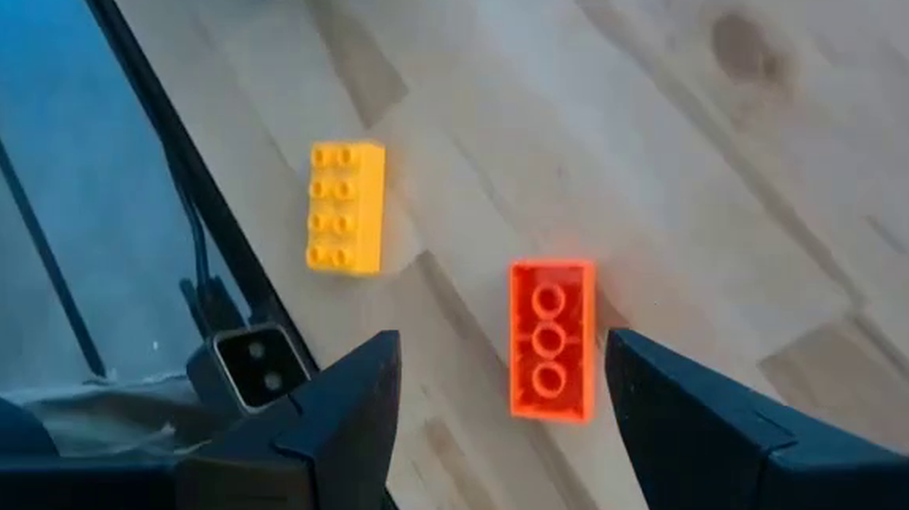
**Question:** Let's figure out how wide the orange-red block at 552,283 is. Give it in cm.
**Answer:** 3.3cm

**Question:** how big is the yellow two-by-four brick at 348,163 lengthwise
Give it in cm.
**Answer:** 6.0cm

**Question:** Report the longest visible dimension of the orange-red block at 552,283. Give it in cm.
**Answer:** 6.5cm

**Question:** Nearer to camera: the orange-red block at 552,283, or the yellow two-by-four brick at 348,163?
**Answer:** the orange-red block

**Question:** open gripper how much for the yellow two-by-four brick at 348,163 in cm?
**Answer:** 3.5cm

